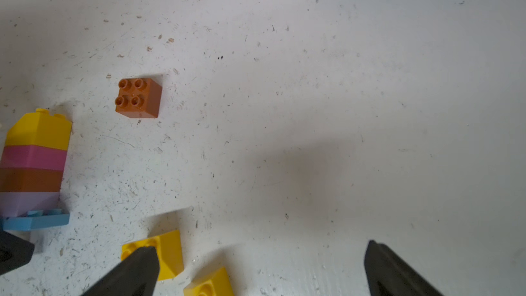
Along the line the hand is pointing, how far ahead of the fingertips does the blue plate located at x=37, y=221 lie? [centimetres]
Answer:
7.5 cm
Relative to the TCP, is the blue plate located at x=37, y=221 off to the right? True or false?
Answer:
False
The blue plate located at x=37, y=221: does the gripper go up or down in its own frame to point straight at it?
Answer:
Down
